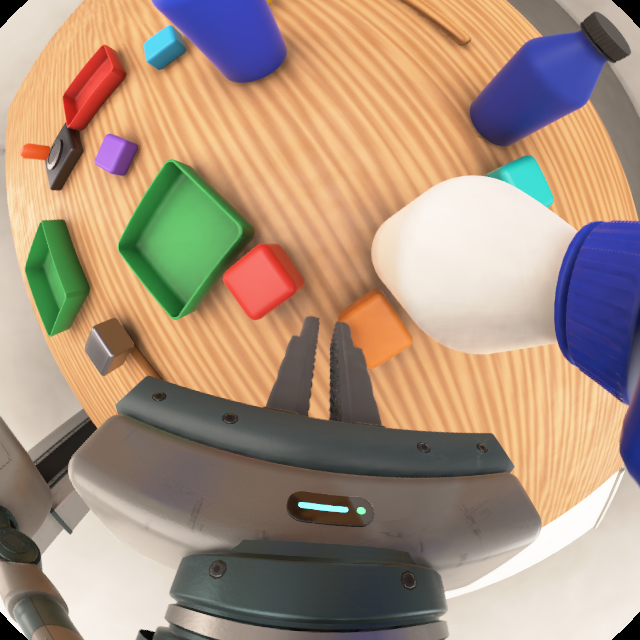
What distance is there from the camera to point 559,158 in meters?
0.164

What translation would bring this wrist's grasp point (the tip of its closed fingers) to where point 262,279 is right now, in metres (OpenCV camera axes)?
(-0.048, -0.042, -0.012)

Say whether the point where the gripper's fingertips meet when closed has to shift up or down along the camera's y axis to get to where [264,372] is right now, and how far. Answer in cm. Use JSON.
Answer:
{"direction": "down", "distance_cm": 4.7}

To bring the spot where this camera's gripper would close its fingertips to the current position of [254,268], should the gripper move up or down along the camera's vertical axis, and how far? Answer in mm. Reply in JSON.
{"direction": "up", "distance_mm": 50}

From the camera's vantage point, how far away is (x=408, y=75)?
0.169 metres

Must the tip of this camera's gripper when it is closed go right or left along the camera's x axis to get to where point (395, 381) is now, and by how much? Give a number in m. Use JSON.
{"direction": "right", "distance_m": 0.075}

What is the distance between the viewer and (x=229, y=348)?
274 millimetres

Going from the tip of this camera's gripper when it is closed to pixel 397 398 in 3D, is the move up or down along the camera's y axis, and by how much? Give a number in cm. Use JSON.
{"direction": "down", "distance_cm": 7.5}

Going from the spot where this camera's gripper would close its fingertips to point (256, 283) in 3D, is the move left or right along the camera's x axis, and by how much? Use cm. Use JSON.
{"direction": "left", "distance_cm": 5.3}

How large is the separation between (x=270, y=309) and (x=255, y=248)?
50 millimetres

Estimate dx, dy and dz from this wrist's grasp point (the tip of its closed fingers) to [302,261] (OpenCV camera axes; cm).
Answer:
(-2.0, -6.5, 3.0)

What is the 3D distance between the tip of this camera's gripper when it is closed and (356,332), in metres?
0.027

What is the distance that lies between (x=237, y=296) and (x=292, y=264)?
0.057 meters

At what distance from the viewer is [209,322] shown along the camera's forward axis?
0.268 meters

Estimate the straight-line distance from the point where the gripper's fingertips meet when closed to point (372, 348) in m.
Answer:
0.044

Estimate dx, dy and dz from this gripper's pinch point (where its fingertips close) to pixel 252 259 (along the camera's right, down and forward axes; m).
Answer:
(-0.056, -0.057, -0.015)

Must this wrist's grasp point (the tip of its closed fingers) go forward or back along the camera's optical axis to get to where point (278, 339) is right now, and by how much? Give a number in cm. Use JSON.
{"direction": "forward", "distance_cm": 5.5}

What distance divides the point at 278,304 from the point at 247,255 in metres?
0.046

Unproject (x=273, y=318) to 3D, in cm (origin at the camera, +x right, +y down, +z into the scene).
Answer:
(-4.6, -0.2, 25.7)

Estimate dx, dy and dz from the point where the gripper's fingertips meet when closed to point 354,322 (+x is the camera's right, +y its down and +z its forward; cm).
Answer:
(2.4, -0.8, 0.5)
